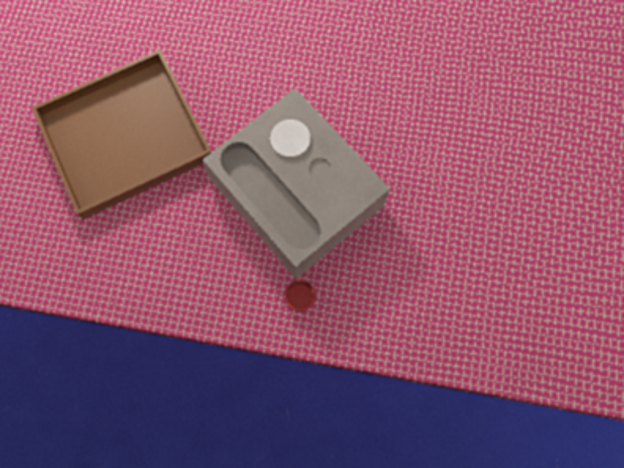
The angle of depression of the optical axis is 75 deg.
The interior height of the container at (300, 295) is 1.5 centimetres.
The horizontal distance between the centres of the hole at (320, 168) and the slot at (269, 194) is 7.8 centimetres.
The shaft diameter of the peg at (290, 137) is 5.4 centimetres.
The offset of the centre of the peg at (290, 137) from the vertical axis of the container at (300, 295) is 20.7 centimetres.
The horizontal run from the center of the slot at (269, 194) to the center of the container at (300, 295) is 13.4 centimetres.
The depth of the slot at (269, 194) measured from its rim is 2.3 centimetres.
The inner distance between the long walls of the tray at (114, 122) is 17.6 centimetres.
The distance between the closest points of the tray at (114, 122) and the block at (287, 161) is 1.8 centimetres.
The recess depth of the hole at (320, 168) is 0.5 centimetres.
